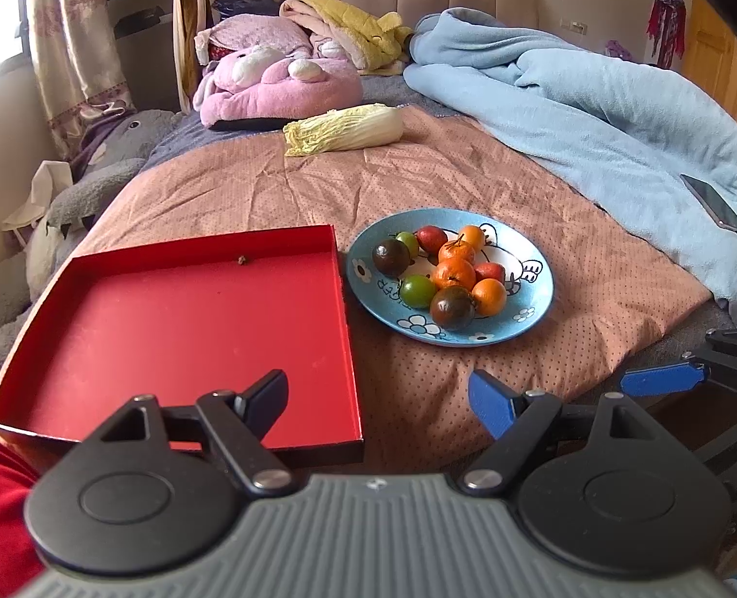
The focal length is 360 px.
Camera-to-blue plate at (533,309) range (centimeters)? Answer in a sentence.
In this image, the depth of the blue plate at (533,309) is roughly 30.6 centimetres.

Camera-to-pink plush toy at (276,87) range (centimeters)? Answer in a sentence.
In this image, the depth of the pink plush toy at (276,87) is roughly 61.9 centimetres.

Camera-to-shallow red tray at (189,329) range (centimeters)? Answer in a sentence.
In this image, the depth of the shallow red tray at (189,329) is roughly 30.1 centimetres.

Camera-to-light blue blanket at (591,110) range (centimeters)? Answer in a sentence.
In this image, the depth of the light blue blanket at (591,110) is roughly 51.7 centimetres.

Camera-to-napa cabbage at (343,130) range (centimeters)? Answer in a sentence.
In this image, the depth of the napa cabbage at (343,130) is roughly 56.2 centimetres.

Camera-to-spot at pixel (320,292) range (centimeters)? Answer in a sentence.
In this image, the depth of the spot at pixel (320,292) is roughly 34.0 centimetres.

